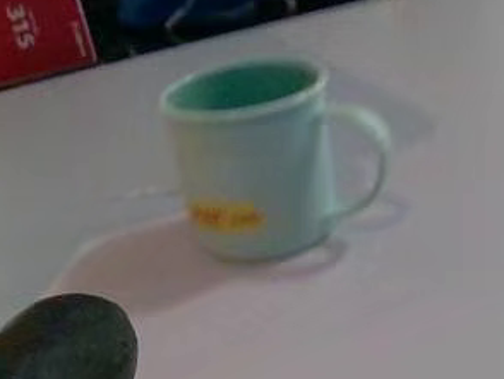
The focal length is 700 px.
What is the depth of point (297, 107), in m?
0.304
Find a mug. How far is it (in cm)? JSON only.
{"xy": [249, 120], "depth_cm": 29.9}
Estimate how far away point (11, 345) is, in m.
0.076
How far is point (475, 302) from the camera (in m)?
0.292
